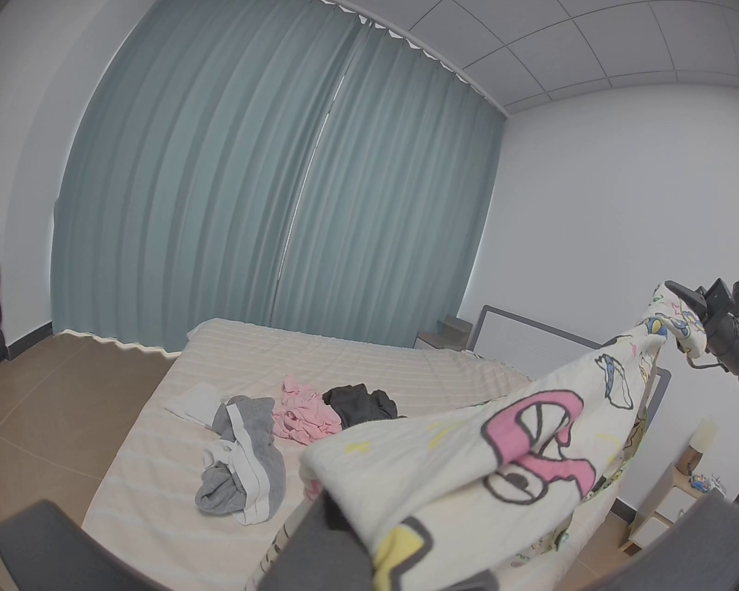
For the spot at pixel (193, 272) and the spot at pixel (369, 171), whose distance to the camera is larger?
Answer:
spot at pixel (369, 171)
For the log: distance between the spot at pixel (497, 287) and the spot at pixel (399, 308)? I need it in metres.
Answer:
0.88
Length of the straight line joining the spot at pixel (451, 379) and the spot at pixel (322, 286)? I need it in metres.
Answer:
1.06
distance from camera to the spot at pixel (322, 286)? I need it in metres.
Answer:
1.69
What distance is the spot at pixel (216, 401) from the camera at? I need it in metres.
Answer:
0.55
please estimate depth for the spot at pixel (399, 308)
I need it in metres.
Answer:
2.01
Depth to the spot at pixel (497, 287), please. I need it in metres.
Answer:
1.91
Please report the distance between the lens and the spot at pixel (451, 379). I need it in metres.
Answer:
1.25
